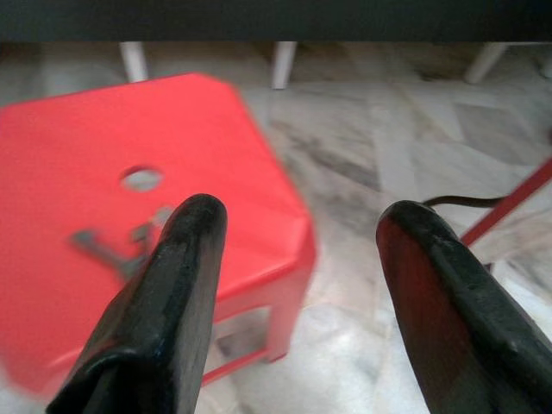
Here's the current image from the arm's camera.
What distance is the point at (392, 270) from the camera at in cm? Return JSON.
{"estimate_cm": 9.4}
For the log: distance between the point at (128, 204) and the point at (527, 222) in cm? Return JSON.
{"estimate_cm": 47.0}
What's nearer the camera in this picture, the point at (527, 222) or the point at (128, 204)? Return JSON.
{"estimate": "point at (128, 204)"}
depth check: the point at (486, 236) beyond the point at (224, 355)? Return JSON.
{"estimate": false}
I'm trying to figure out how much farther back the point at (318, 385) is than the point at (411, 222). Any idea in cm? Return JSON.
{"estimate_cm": 58.2}
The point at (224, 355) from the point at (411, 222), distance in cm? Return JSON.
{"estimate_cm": 65.9}
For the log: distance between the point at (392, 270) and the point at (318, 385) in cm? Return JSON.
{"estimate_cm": 66.1}
